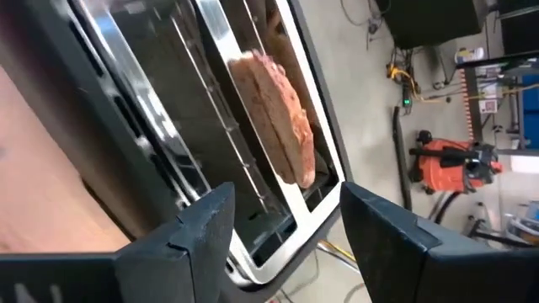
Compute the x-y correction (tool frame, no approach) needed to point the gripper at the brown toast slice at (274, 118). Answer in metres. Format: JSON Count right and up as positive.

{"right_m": -0.005, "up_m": 0.022}

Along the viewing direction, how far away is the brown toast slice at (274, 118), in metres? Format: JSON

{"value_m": 0.141}

